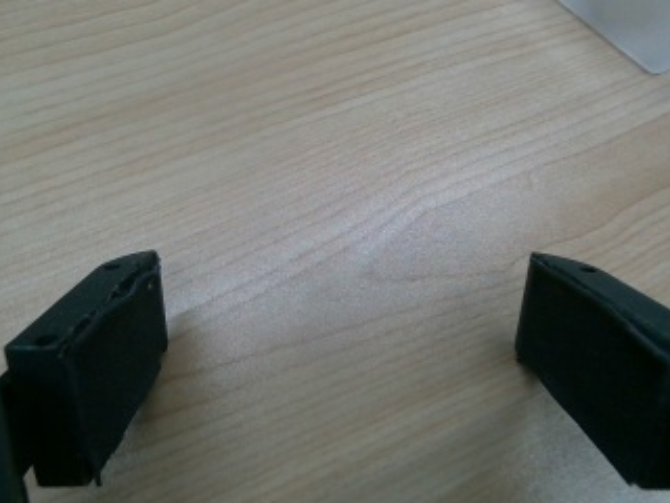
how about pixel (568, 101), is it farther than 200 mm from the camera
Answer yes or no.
no
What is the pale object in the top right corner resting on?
The wood-grain surface
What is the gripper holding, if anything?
Nothing; it's empty
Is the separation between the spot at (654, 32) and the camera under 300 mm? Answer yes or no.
yes
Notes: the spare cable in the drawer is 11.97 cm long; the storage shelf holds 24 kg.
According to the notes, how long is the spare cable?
11.97 cm
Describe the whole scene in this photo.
Two black gripper fingers reach in from the lower left and lower right over a light wood-grain surface. The space between them is empty. A corner of a pale, whitish object shows at the top right edge.
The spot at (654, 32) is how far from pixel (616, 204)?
around 69 mm
